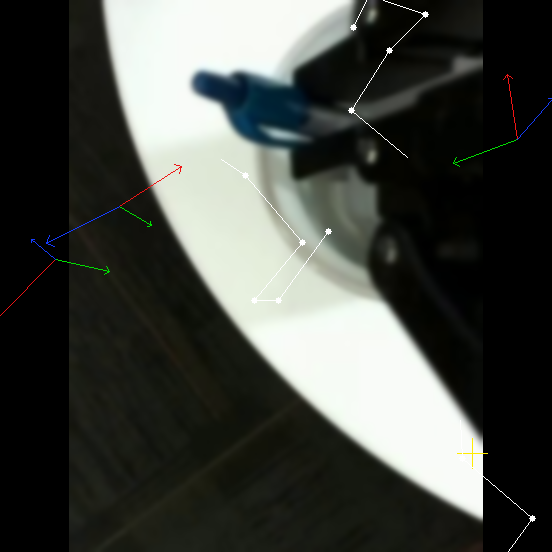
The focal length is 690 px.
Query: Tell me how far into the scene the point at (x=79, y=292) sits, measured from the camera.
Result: 1075mm.
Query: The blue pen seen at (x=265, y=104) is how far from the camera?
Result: 157mm.
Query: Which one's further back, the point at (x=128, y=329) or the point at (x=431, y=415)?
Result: The point at (x=128, y=329).
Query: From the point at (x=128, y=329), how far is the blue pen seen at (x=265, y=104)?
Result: 940mm.
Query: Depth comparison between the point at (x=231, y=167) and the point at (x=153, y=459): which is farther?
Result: The point at (x=153, y=459).
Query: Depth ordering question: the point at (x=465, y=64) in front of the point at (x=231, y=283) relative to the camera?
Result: Yep.
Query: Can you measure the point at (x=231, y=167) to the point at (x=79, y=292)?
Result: 810mm.
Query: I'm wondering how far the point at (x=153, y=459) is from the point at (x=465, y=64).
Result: 1000mm.
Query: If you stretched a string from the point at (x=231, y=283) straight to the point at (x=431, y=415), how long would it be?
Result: 108mm.
